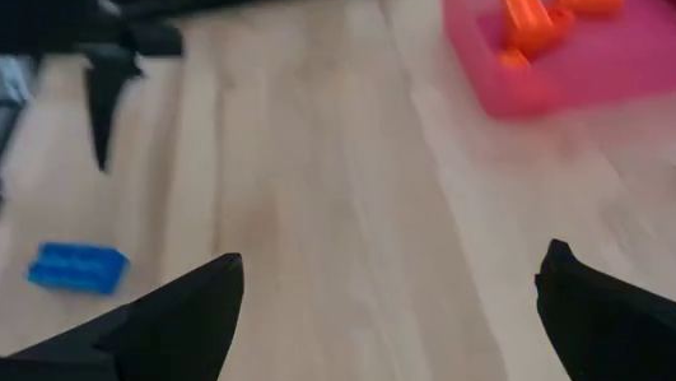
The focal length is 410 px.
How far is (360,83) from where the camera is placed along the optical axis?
1.336ft

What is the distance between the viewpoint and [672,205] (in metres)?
0.295

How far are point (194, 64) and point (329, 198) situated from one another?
0.241 meters

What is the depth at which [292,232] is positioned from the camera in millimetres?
320

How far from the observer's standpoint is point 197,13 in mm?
513

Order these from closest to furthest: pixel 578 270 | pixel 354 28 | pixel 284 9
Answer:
pixel 578 270
pixel 354 28
pixel 284 9

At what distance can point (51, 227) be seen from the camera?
0.350 meters

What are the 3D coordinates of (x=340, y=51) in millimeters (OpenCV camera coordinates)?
(3, -147, 439)

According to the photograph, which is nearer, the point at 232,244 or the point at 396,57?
the point at 232,244

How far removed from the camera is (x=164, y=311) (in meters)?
0.072

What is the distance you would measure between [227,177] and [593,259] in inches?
11.41

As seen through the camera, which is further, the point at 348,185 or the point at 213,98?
the point at 213,98

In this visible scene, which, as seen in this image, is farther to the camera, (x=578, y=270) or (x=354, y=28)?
(x=354, y=28)

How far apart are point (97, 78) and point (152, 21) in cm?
30.8

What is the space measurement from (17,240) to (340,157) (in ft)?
0.919

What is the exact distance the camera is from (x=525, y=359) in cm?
24.8

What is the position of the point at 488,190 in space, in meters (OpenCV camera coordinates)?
(0.118, 0.000, 0.321)

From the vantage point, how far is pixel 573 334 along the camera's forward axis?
88 mm

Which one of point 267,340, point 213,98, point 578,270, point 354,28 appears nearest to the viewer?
point 578,270

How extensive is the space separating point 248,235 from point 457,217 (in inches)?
6.34

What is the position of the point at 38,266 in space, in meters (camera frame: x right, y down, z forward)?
(-0.221, 0.056, 0.305)

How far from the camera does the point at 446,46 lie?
0.424 meters

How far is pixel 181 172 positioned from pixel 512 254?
28.0 centimetres
